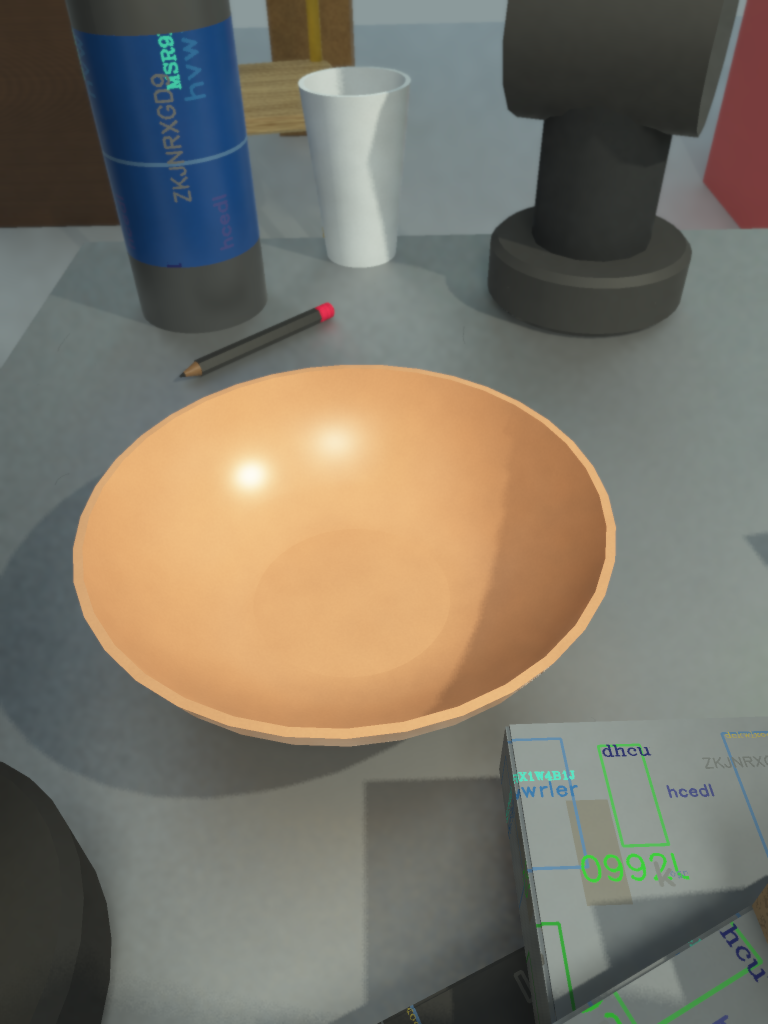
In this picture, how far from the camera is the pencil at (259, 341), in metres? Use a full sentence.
Along the camera's viewing axis, the pencil at (259, 341) is 0.437 m out.
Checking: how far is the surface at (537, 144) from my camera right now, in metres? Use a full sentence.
The distance from the camera to the surface at (537, 144) is 2.724 m.
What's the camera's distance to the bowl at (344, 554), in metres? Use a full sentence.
The z-distance from the camera to the bowl at (344, 554) is 0.318 m.
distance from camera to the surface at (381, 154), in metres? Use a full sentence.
The surface at (381, 154) is at a depth of 0.467 m.
